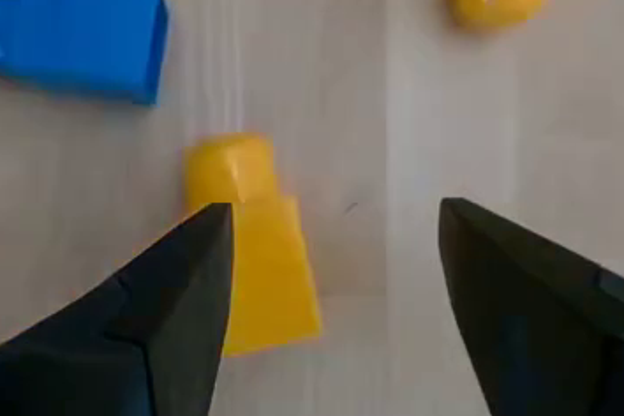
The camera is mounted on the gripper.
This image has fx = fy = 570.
> From the tips of the fingers, how far forward along the approach axis is the blue block? Report lengths in centimeters. Roughly is fine. Digits only.
5
> What's the sideways correction so the jaws line up with the blue block? Report lengths in centimeters. Roughly is fine. Digits only. Count right as positive.
-7
